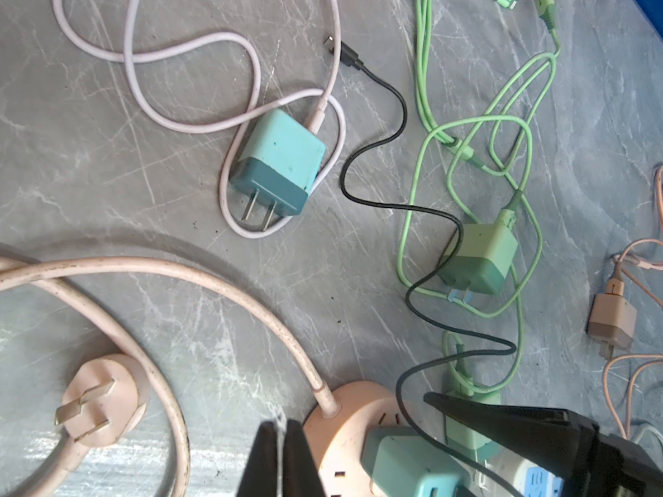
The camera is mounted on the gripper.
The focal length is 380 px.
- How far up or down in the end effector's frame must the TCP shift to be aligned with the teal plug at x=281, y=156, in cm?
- Go 2.7cm up.
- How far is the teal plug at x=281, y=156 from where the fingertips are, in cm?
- Distance is 14.2cm.
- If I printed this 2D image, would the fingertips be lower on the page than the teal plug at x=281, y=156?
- Yes.
